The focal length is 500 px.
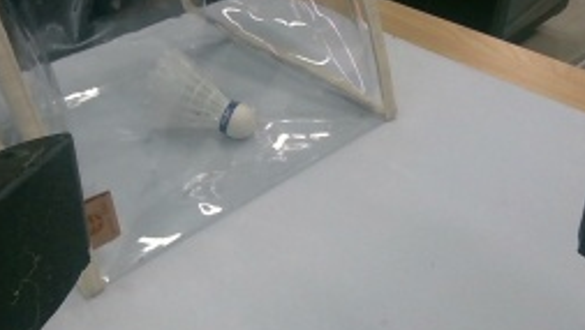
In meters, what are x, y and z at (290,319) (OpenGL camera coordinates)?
(-0.001, -0.080, -0.261)

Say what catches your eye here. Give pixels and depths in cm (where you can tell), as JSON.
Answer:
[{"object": "bag", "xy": [361, 21], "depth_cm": 37.3}, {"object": "small tan label", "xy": [98, 220]}, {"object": "shuttlecock", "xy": [202, 95], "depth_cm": 40.9}]

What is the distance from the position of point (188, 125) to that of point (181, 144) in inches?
0.85

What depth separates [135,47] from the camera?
1.560ft

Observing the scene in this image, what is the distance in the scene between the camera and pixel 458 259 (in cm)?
28.4

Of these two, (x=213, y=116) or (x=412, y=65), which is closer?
(x=213, y=116)

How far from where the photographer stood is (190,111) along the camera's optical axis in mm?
400

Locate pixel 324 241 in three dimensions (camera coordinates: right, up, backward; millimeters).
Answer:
(19, -45, -299)

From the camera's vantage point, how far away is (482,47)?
0.50 metres

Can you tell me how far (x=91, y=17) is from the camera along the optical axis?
0.39 m

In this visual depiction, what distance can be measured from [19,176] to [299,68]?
382mm

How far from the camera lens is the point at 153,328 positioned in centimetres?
26.1

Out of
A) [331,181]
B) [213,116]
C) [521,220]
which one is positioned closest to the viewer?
[521,220]

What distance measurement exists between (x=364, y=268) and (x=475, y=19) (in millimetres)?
1489

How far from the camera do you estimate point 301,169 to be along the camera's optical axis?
1.135 feet

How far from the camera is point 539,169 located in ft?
1.10

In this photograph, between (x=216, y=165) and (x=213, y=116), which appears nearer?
(x=216, y=165)

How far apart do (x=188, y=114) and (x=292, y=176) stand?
0.11m
